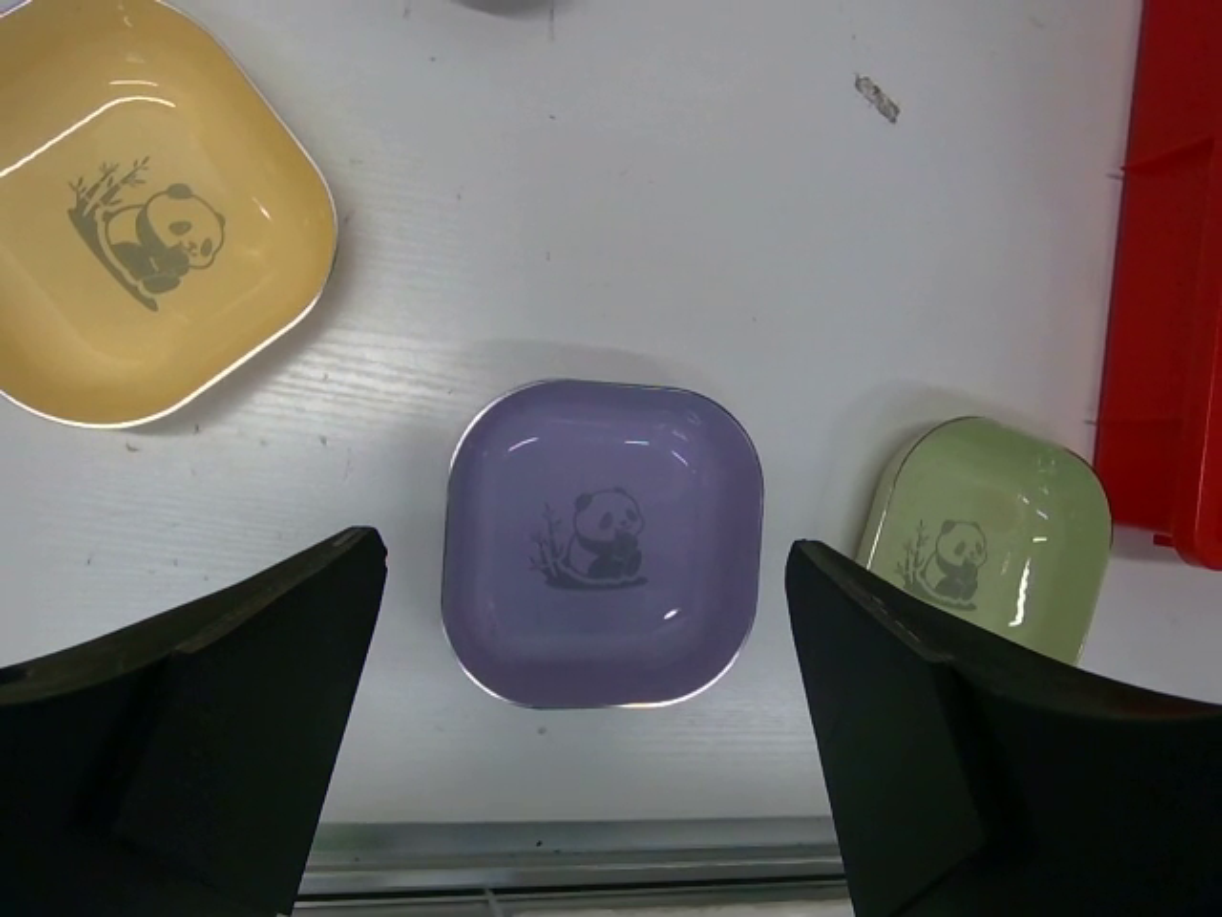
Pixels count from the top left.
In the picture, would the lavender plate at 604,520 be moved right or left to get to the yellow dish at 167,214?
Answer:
Left
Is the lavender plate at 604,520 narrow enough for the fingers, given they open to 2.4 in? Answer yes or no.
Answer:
No
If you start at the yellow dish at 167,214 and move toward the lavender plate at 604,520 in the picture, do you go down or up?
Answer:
Down
